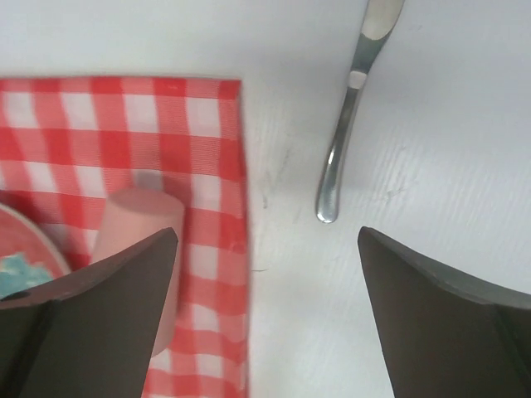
Would the cloth seen at (81, 138) mostly fit inside a crop of the image's left half? Format: JSON
Answer: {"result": "yes"}
Tapping the cloth seen at (81, 138) on its right edge sends it which way, away from the centre or toward the centre of the image? Format: JSON
Answer: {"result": "away from the centre"}
Turned a quarter turn clockwise, would the pink cup seen at (137, 213) sit above the silver knife seen at (382, 12) in the picture? Format: JSON
Answer: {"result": "yes"}
If a bug swapped left and right in a detector, which object would it wrongly call the right one, the silver knife seen at (382, 12) or the pink cup seen at (137, 213)? Format: JSON
Answer: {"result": "the pink cup"}
